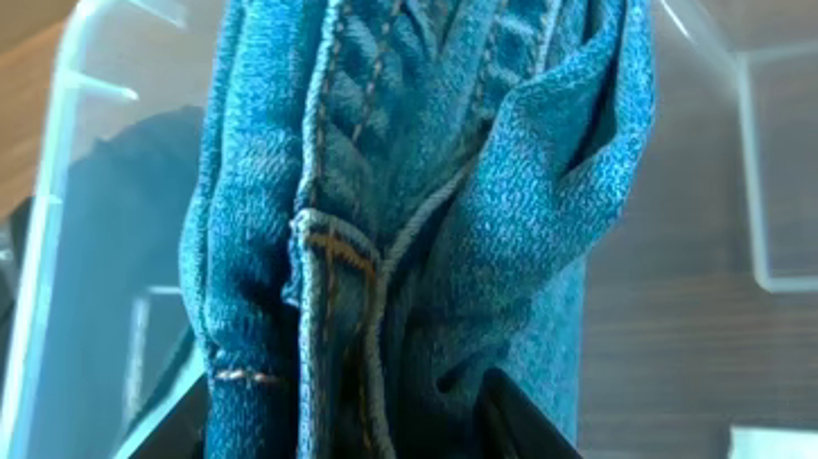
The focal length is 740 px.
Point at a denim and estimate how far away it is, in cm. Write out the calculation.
Location: (421, 111)
Endpoints: (208, 99), (632, 178)
Size in the image = √((632 − 208)² + (178 − 99)²) = 431 px
Real size ≈ 5.1 cm
Distance = focal length × real size ÷ size in the image = 740 × 5.1 ÷ 431 = 8.8 cm
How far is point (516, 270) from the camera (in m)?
0.081
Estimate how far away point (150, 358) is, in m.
0.244
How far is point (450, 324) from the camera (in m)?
0.081
